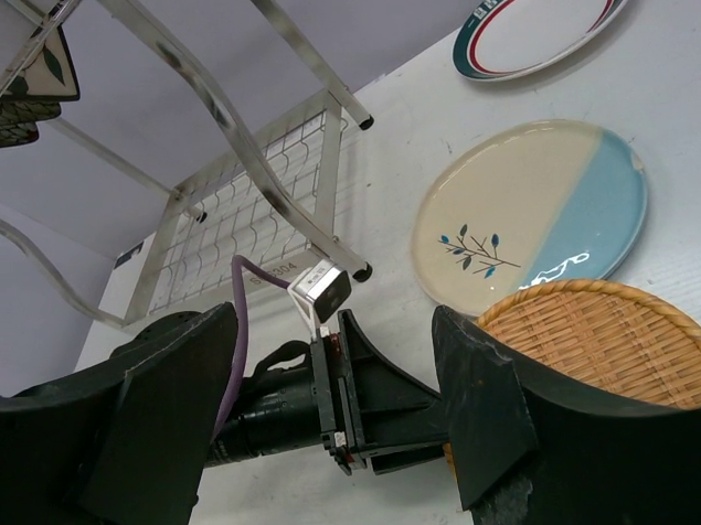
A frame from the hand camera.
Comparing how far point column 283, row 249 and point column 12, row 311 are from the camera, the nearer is point column 283, row 249.
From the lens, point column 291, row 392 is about 30 centimetres away.
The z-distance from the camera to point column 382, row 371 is 30 centimetres.
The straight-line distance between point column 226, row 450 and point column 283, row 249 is 32 centimetres.
